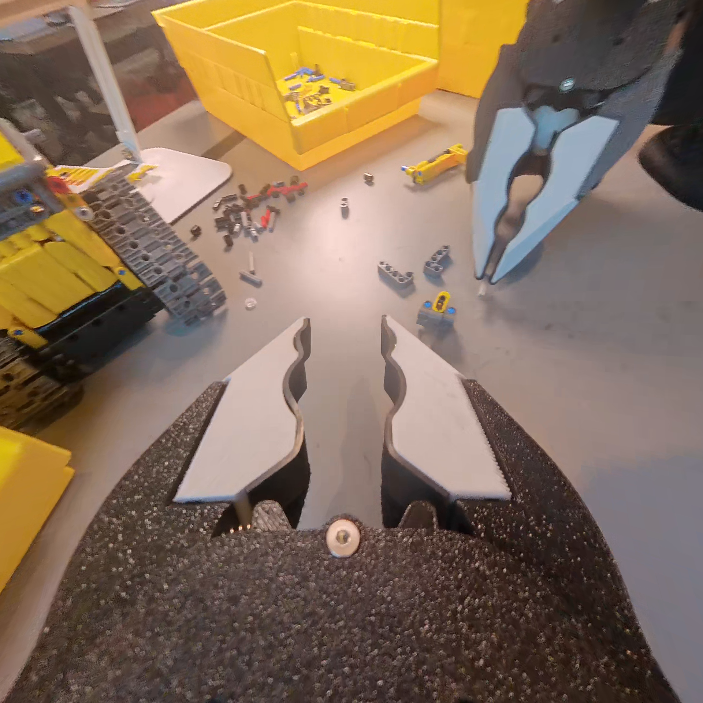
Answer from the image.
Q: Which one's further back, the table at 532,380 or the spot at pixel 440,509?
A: the table at 532,380
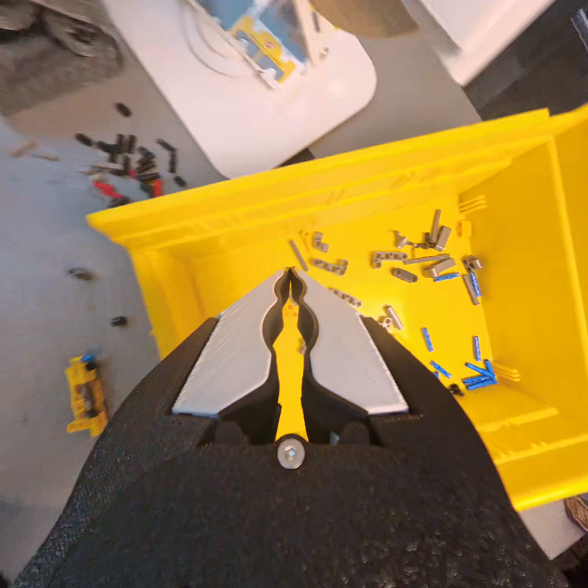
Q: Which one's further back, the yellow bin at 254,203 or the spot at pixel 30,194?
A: the spot at pixel 30,194
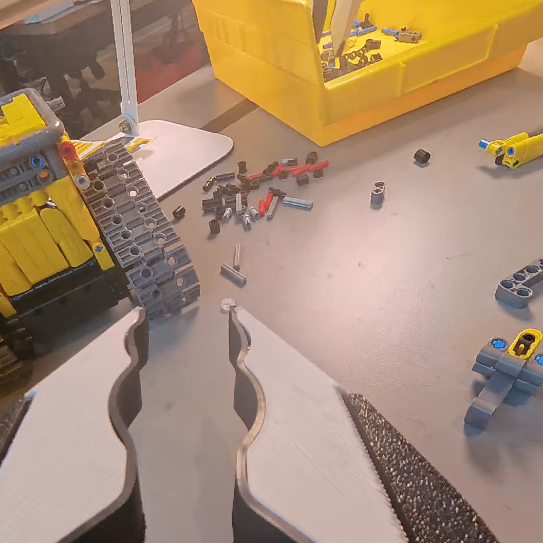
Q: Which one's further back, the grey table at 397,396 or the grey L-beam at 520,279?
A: the grey L-beam
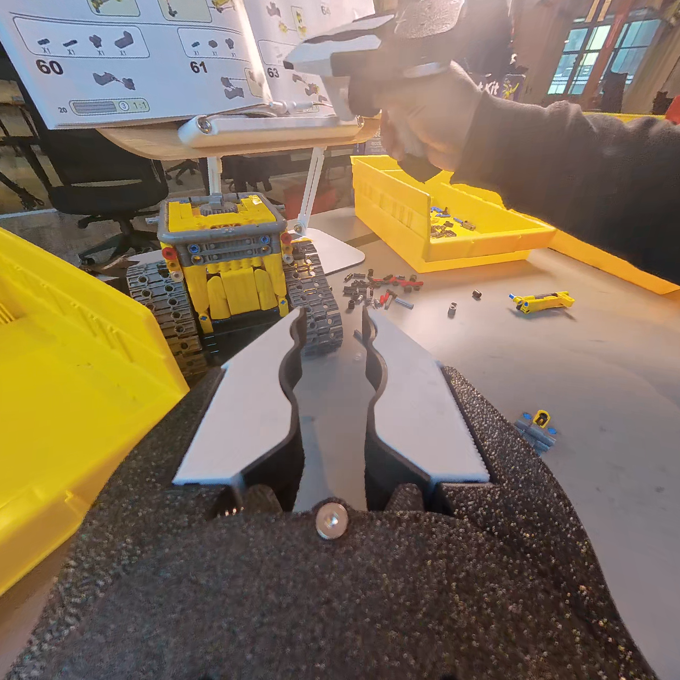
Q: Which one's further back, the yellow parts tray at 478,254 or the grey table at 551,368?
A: the yellow parts tray
